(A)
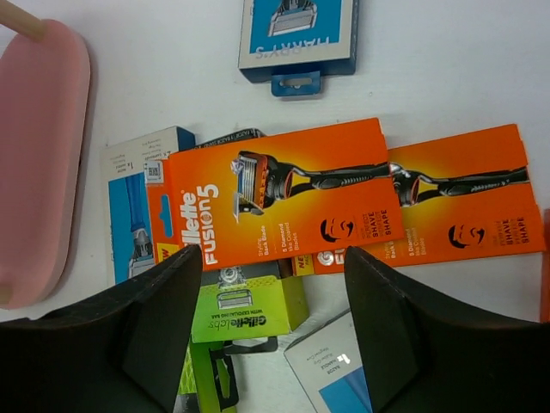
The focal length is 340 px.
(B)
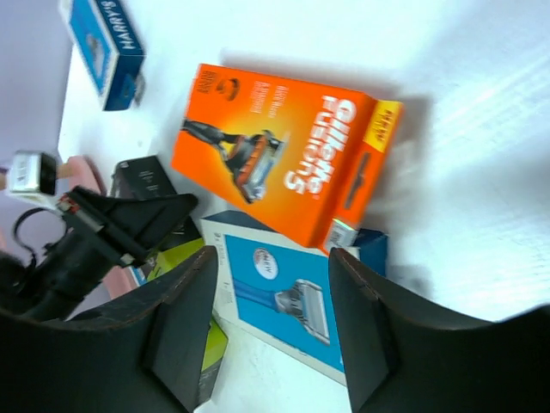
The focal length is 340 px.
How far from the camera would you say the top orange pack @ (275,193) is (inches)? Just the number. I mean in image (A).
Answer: 10.6
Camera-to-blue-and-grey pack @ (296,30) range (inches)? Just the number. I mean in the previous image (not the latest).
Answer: 12.7
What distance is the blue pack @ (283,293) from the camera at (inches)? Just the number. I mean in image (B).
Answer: 10.8
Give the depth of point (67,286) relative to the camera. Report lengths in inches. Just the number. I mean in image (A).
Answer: 17.5
